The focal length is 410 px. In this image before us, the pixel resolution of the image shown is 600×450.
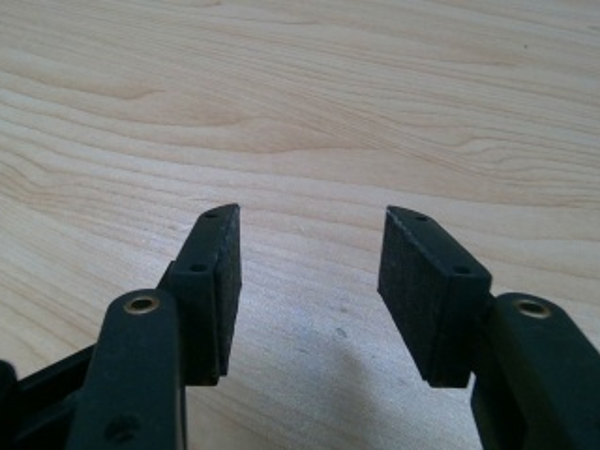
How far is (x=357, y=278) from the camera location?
13.9 cm

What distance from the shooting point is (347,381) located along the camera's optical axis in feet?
0.387

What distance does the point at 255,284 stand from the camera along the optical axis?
136mm

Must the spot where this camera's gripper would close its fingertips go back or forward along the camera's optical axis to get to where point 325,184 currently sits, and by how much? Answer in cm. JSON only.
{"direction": "forward", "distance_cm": 5.2}

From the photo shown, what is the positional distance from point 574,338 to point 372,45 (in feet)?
0.689

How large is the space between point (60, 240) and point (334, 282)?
0.099 metres

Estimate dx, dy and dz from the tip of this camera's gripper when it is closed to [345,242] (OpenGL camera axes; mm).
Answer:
(13, 0, -36)

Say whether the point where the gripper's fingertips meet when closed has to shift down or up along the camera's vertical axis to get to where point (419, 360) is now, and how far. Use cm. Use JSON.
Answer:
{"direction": "down", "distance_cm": 2.1}

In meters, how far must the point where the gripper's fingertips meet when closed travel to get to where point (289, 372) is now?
0.037

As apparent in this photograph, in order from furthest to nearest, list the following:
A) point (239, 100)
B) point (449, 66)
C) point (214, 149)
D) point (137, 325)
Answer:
point (449, 66), point (239, 100), point (214, 149), point (137, 325)

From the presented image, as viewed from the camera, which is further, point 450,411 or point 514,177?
point 514,177

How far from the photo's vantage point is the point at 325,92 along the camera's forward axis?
0.204m

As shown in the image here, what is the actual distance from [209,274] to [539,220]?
141 mm

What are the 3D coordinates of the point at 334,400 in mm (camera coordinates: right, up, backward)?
(10, -49, -114)

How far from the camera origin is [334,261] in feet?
0.470

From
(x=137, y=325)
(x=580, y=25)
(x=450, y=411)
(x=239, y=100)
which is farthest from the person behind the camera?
(x=580, y=25)

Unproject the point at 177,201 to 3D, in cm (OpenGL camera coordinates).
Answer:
(-4.8, 0.9, -15.7)

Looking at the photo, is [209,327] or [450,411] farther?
[450,411]

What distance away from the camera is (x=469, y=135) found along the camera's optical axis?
190mm

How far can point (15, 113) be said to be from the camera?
0.185 metres

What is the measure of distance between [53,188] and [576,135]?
0.760 feet

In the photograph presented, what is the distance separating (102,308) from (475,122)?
0.585ft

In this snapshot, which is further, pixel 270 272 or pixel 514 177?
pixel 514 177

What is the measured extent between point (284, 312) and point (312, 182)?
0.058 metres

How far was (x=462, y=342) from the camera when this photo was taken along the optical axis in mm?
75

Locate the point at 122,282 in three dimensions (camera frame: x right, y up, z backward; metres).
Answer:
(-0.060, -0.019, -0.134)

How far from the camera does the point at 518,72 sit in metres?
0.226
